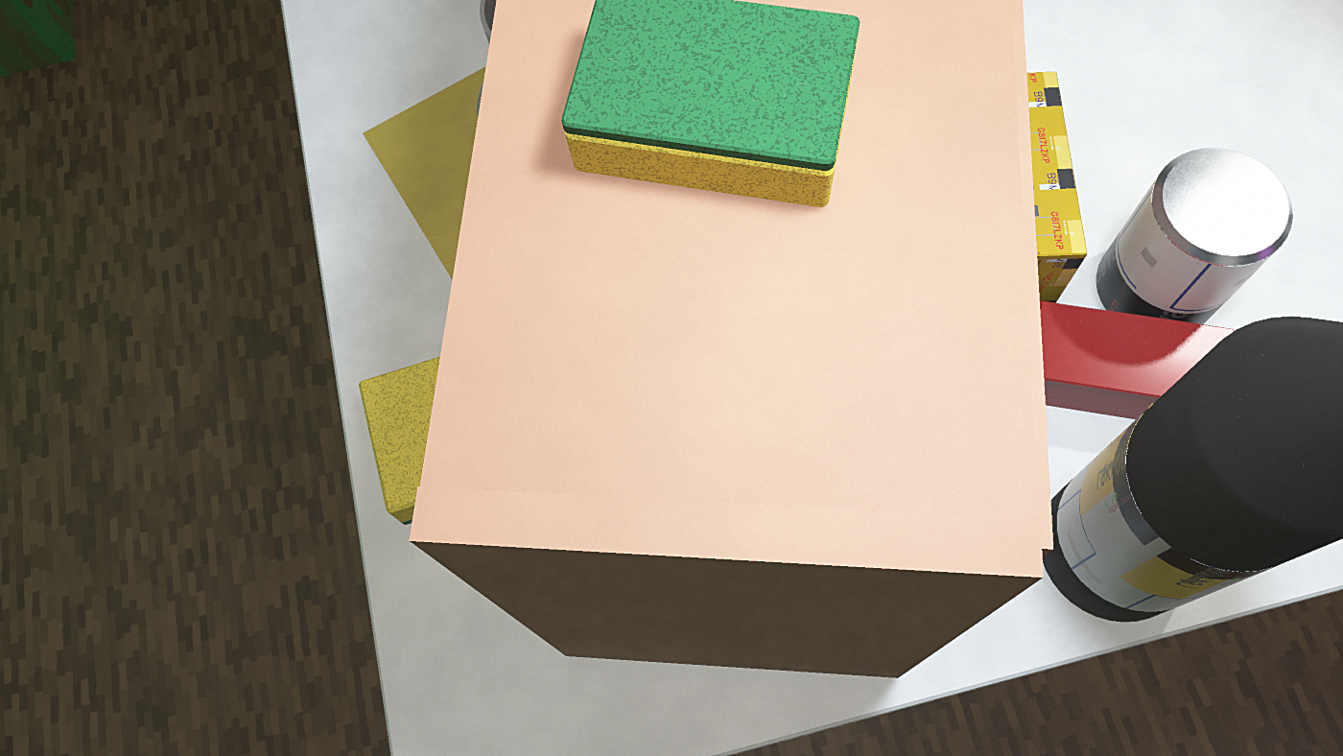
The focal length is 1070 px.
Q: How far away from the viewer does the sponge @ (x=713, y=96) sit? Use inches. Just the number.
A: 13.6
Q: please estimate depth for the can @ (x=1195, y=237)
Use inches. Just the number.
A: 22.7
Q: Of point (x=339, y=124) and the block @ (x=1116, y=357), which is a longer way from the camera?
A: point (x=339, y=124)
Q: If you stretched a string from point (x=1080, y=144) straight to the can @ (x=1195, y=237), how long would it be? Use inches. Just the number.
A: 6.8
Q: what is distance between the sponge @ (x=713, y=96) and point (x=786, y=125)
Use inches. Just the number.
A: 1.0
